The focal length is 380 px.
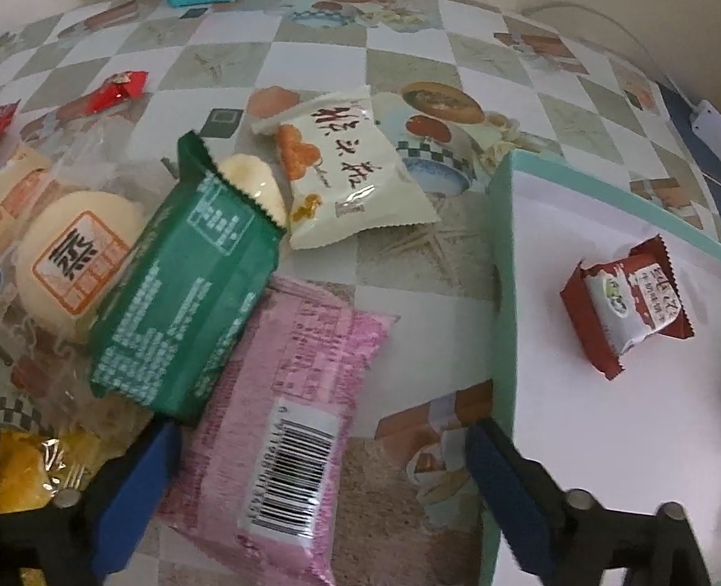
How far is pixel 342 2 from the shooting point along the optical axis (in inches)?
10.59

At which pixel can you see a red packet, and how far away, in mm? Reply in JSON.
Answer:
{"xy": [626, 309], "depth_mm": 145}

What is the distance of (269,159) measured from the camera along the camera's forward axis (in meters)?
0.182

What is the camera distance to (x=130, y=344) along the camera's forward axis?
87mm

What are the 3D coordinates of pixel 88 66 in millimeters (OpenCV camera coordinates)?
(-211, -189, 208)

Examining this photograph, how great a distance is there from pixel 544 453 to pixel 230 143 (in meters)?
0.215

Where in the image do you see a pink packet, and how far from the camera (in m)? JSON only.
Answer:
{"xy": [287, 402], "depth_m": 0.104}

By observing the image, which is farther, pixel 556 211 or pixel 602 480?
pixel 556 211

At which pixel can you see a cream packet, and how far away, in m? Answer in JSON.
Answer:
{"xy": [349, 172], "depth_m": 0.164}

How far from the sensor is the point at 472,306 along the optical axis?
0.544 feet

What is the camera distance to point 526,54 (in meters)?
0.272

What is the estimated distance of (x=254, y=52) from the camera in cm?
22.1

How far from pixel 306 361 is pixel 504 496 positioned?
2.72 inches

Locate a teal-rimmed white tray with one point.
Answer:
(498, 278)

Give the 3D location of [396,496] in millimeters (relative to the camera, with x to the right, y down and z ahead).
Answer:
(15, 77, 130)

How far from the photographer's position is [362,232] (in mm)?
173

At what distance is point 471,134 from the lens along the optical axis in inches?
8.28

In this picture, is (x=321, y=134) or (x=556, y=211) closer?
(x=321, y=134)

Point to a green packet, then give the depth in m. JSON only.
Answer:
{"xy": [188, 278], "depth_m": 0.099}

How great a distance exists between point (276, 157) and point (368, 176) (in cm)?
5.2

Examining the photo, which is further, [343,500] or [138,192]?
[138,192]

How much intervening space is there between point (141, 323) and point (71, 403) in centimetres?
8.2
